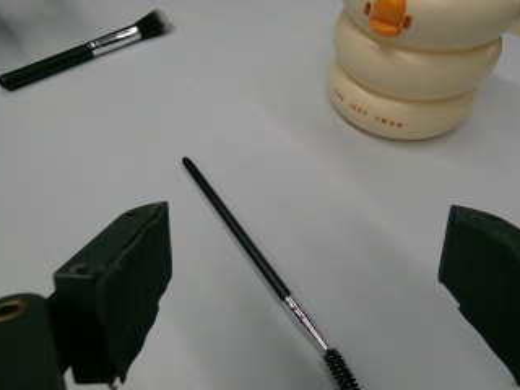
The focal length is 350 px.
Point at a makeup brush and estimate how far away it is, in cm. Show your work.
Location: (153, 26)
Edge pixels: (6, 87), (166, 19)
Size in the image = √((166 - 6)² + (87 - 19)²) = 174 px
Physical size ≈ 15.0 cm
Depth = focal length · physical size / size in the image = 350 · 15.0 / 174 = 30.2 cm
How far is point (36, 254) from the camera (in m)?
0.194
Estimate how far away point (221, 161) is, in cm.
23.3
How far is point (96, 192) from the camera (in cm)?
22.0
